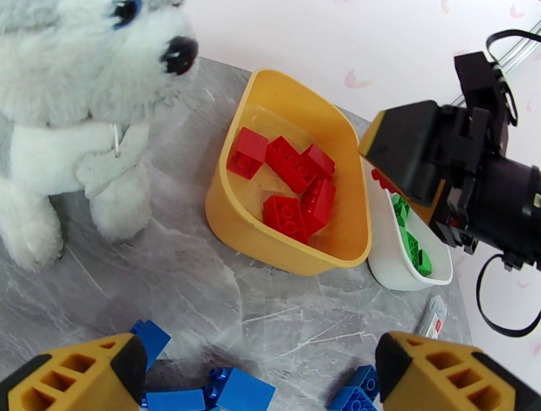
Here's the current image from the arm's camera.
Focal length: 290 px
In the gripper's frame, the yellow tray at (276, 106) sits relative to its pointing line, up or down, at 4.2 centimeters up.
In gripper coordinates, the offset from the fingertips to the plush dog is 5.8 centimeters to the left, 9.4 centimeters up and 2.6 centimeters forward.
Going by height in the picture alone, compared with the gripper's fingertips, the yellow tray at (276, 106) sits higher.
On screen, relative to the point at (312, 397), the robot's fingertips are higher.
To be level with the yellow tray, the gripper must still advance 33.9 centimeters.
